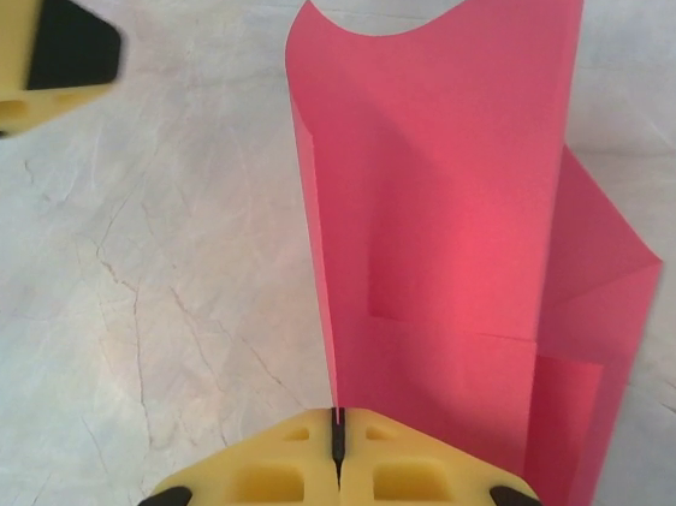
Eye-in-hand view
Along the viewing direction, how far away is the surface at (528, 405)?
9.0 cm.

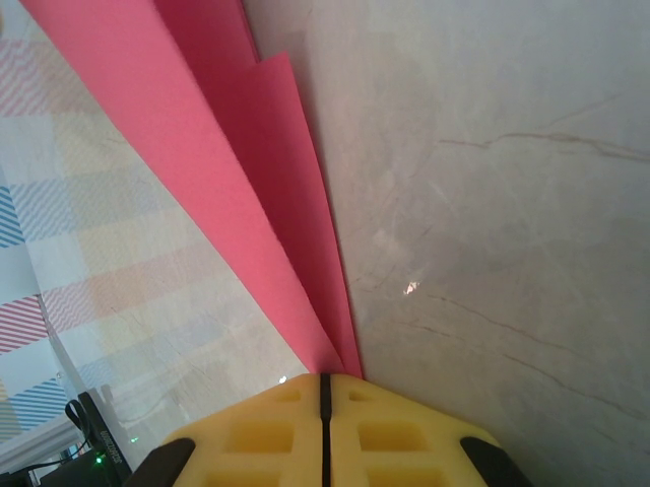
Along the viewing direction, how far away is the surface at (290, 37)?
7.4 cm.

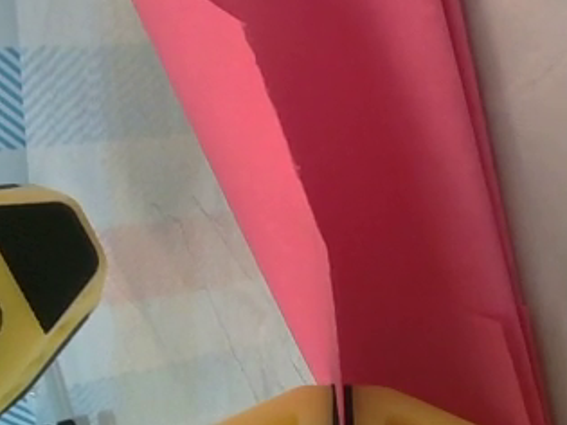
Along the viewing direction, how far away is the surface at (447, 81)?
7.6 cm.

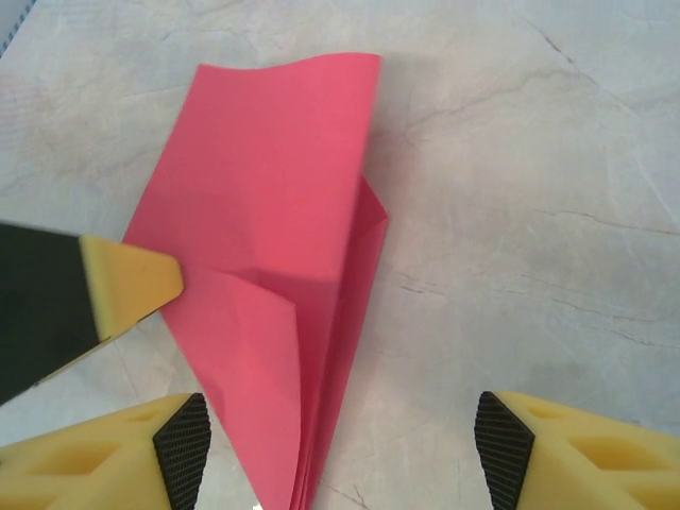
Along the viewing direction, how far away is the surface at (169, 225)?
18.7 cm.

